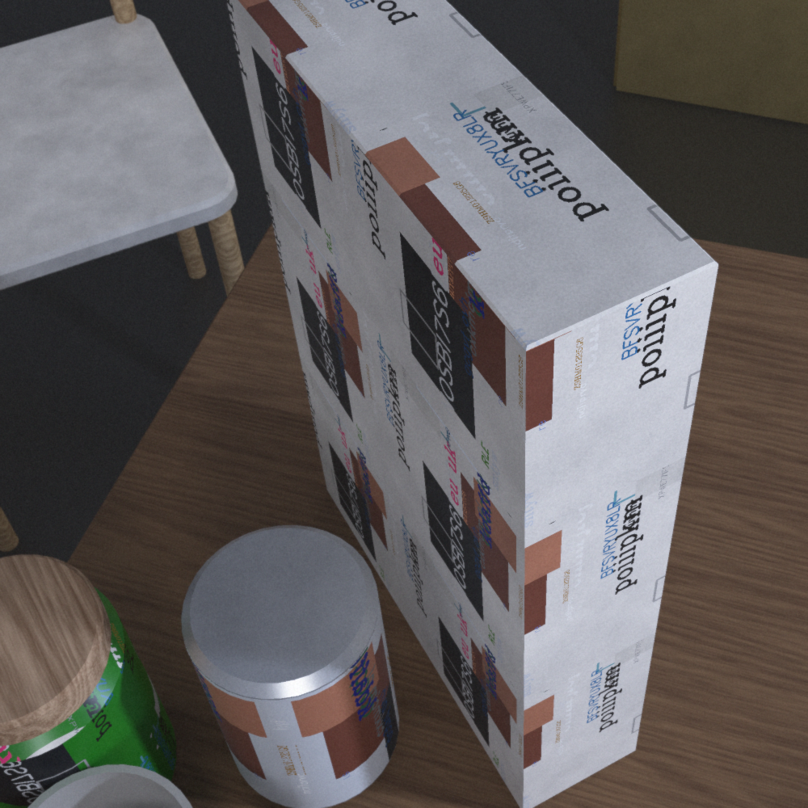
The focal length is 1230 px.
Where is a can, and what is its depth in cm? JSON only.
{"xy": [295, 663], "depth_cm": 44.1}
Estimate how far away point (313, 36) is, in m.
0.38
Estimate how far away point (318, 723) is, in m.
0.46
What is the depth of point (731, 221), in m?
1.94
